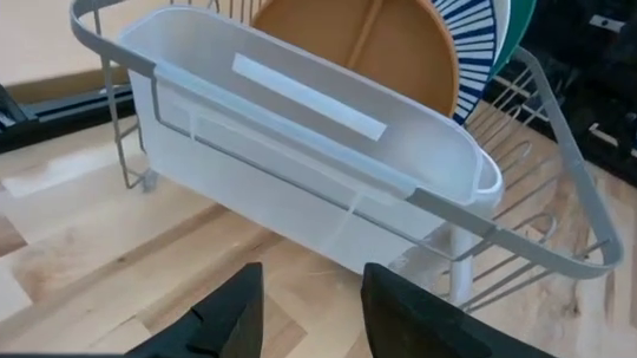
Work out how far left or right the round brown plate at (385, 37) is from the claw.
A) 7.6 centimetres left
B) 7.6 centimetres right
B)
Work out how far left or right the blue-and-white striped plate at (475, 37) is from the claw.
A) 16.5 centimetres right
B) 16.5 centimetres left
A)
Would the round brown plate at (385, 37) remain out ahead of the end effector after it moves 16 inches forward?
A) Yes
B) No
B)
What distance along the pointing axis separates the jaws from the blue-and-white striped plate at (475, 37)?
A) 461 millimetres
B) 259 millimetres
B)
